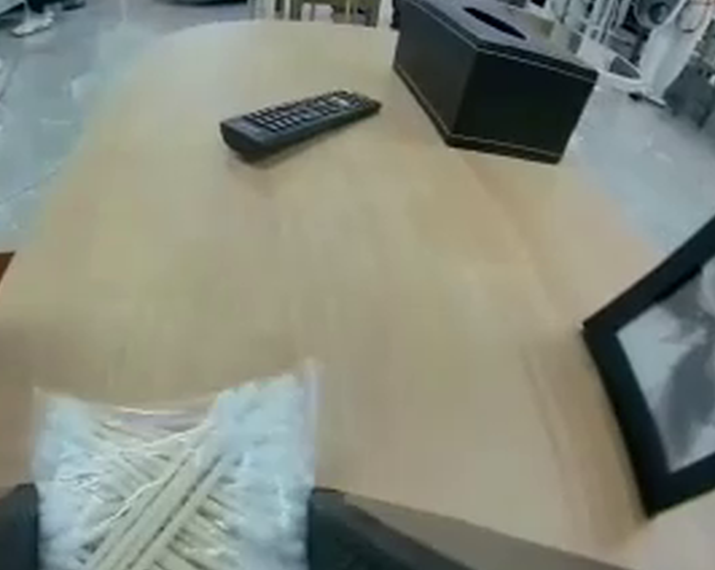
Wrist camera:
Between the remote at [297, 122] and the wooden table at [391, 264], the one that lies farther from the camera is the remote.
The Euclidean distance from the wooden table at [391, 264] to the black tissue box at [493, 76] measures 19.8cm.
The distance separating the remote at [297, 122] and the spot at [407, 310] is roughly 17.8cm.
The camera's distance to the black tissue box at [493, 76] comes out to 33.2cm.
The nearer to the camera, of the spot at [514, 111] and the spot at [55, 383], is the spot at [55, 383].
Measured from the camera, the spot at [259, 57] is 46.7cm away.
